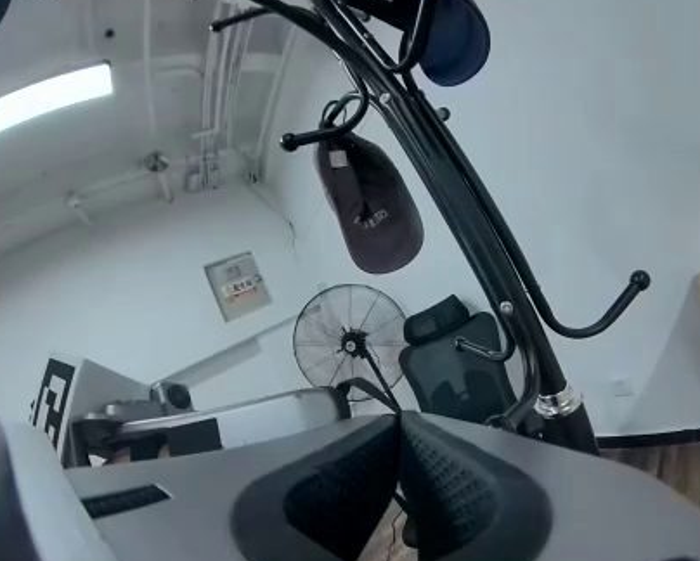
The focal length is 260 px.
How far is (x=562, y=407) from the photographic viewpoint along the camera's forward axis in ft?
0.68

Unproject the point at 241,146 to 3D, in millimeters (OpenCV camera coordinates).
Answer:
(-1123, -1345, 2489)

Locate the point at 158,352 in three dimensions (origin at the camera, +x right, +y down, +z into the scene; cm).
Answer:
(-167.0, 59.8, 205.0)

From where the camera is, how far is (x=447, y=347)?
1.26 meters

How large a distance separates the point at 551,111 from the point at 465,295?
0.94 meters

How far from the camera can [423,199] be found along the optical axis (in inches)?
52.27

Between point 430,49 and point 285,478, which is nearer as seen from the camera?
point 285,478

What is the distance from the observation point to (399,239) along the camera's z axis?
444mm

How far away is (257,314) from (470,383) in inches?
78.70

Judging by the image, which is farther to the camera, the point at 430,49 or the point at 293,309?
the point at 293,309

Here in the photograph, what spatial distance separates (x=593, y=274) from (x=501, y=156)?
0.60 metres

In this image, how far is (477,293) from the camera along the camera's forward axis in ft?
4.06

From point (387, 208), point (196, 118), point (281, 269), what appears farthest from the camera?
point (281, 269)

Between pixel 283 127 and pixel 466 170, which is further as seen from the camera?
pixel 283 127

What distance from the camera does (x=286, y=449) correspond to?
0.246 feet

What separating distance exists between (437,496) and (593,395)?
1425 mm

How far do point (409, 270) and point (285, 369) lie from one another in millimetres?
1568

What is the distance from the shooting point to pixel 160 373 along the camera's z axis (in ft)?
6.56

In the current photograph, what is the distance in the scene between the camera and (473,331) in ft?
3.85

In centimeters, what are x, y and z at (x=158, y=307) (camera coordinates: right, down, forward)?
(-172.4, 22.7, 216.8)

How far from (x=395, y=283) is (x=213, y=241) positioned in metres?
1.91

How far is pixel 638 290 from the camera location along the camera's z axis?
170mm

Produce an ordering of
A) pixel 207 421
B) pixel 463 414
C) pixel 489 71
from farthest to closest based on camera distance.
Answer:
pixel 463 414, pixel 489 71, pixel 207 421
